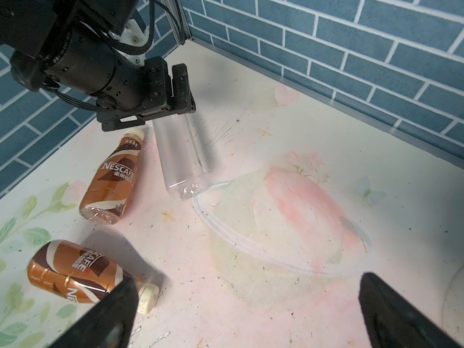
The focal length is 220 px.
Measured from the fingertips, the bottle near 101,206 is 31 cm away.
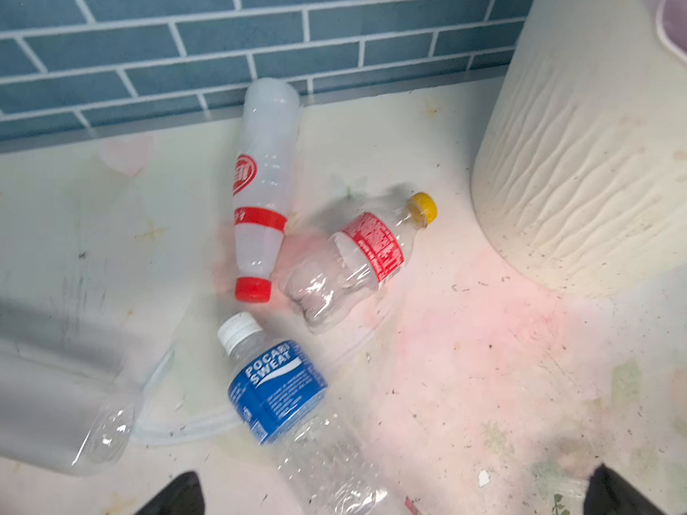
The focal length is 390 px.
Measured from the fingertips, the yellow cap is 30 cm away.
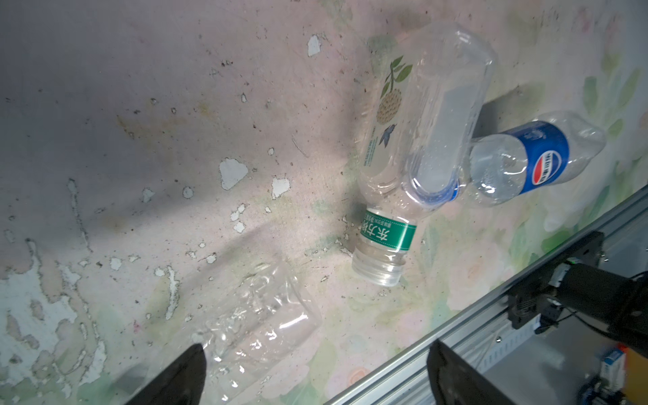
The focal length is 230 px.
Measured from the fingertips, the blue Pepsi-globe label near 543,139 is 23 cm away.
